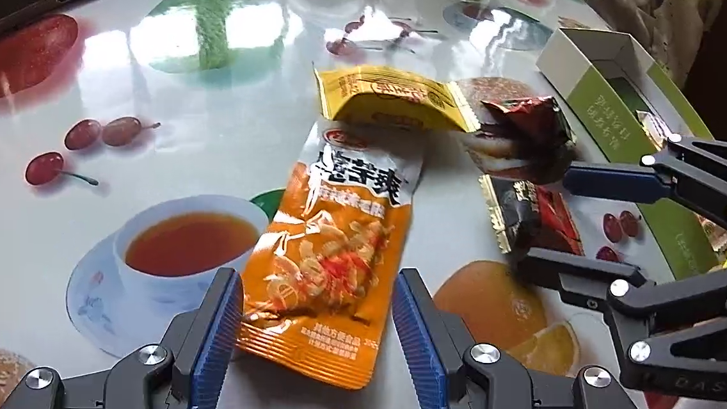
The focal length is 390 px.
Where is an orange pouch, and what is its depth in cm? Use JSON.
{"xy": [318, 276], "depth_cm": 13.5}
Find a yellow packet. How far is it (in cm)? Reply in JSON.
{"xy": [365, 94], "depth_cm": 17.5}
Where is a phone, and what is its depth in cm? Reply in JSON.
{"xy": [20, 1], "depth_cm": 20.6}
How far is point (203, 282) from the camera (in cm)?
13.6
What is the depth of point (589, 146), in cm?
21.3
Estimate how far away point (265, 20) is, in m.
0.230
